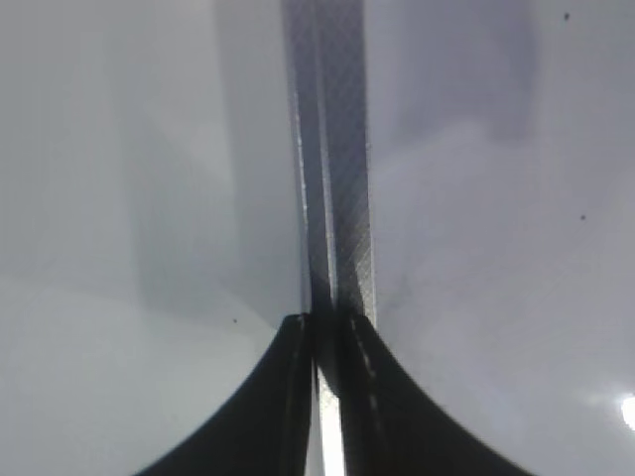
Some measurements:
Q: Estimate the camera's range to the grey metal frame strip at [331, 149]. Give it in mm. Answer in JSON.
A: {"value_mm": 115}
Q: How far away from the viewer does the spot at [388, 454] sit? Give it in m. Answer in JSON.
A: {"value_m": 0.064}
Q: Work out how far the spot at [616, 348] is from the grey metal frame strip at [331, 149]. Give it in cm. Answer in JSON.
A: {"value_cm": 9.9}
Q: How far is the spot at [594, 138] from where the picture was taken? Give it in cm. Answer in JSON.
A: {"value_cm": 12.8}
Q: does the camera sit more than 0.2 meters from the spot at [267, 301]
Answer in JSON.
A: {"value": false}
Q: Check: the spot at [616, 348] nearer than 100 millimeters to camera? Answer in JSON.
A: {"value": false}
